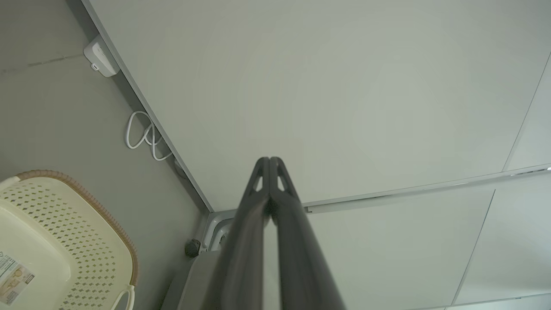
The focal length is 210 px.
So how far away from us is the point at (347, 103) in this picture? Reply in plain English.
In this image, the depth of the point at (347, 103) is roughly 64.5 cm.
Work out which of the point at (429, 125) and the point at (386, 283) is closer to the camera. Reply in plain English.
Comparing how far the point at (429, 125) and the point at (386, 283) are from the camera, the nearer is the point at (429, 125).
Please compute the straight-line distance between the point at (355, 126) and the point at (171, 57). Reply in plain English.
The point at (355, 126) and the point at (171, 57) are 59.4 cm apart.
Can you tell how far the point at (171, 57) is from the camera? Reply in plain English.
The z-distance from the camera to the point at (171, 57) is 58.5 cm.
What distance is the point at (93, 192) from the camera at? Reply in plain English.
Looking through the camera, the point at (93, 192) is about 51.9 cm away.
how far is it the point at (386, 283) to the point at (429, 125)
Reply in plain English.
The segment joining the point at (386, 283) and the point at (429, 125) has a length of 109.3 cm.
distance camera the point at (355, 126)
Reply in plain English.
Looking through the camera, the point at (355, 126) is about 68.7 cm away.
